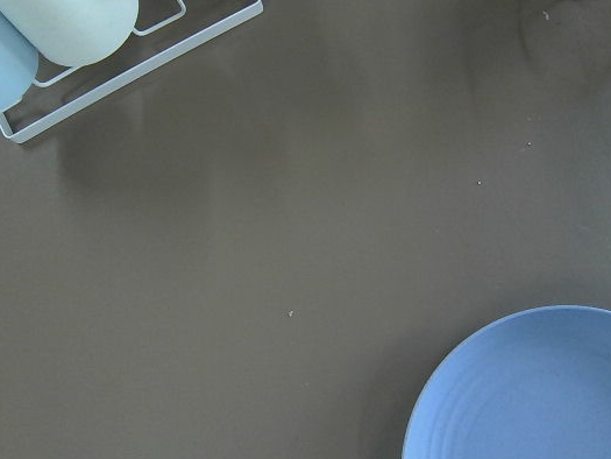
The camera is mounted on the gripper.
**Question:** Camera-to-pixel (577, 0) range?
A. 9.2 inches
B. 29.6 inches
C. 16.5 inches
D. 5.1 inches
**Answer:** C

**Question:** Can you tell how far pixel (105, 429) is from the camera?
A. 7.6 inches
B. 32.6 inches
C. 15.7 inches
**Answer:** C

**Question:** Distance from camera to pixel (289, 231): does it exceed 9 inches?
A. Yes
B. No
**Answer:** A

